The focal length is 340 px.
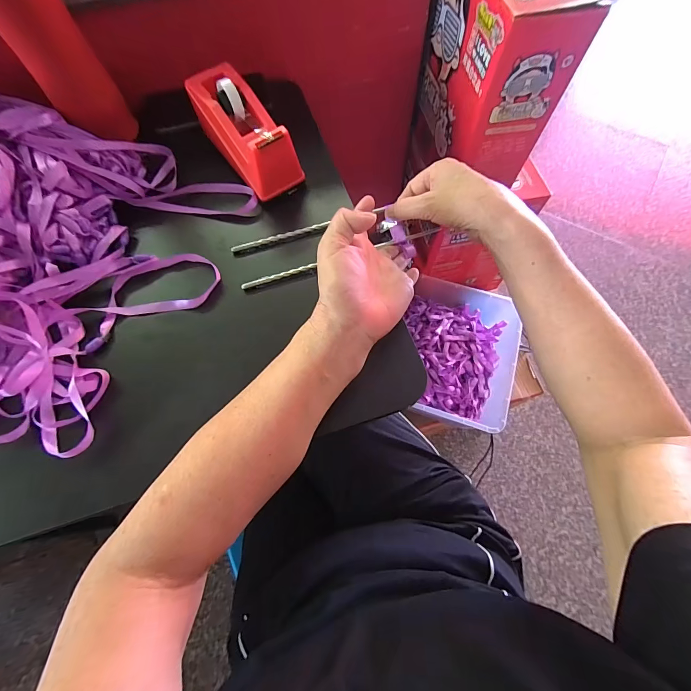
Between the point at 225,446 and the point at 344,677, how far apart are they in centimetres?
17.2

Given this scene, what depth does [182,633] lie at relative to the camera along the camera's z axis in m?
0.23

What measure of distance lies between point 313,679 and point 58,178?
0.50 m

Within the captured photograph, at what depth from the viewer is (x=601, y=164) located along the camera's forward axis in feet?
5.03

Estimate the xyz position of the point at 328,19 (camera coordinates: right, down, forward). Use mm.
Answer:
(-23, -449, 469)

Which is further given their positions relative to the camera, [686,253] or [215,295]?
[686,253]

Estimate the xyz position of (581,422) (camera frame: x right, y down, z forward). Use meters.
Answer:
(0.205, 0.067, 0.296)

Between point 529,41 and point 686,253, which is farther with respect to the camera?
point 686,253

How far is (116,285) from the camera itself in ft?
1.17

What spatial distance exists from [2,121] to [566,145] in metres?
2.00

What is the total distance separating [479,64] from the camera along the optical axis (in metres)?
0.41

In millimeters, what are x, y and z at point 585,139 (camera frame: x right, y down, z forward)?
(1148, -983, 1626)

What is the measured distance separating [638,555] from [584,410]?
111 mm

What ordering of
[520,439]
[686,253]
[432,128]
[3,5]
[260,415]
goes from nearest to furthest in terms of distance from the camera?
1. [260,415]
2. [3,5]
3. [432,128]
4. [520,439]
5. [686,253]

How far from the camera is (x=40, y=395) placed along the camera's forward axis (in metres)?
0.31

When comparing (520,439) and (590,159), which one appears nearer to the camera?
(520,439)

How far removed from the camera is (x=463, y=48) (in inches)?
17.47

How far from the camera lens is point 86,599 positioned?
21.2 centimetres

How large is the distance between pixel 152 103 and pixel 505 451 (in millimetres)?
1162

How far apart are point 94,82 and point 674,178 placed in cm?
211.0

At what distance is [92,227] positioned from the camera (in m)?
0.37

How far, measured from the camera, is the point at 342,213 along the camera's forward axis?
270 millimetres

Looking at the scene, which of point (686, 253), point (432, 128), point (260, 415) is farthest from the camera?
point (686, 253)
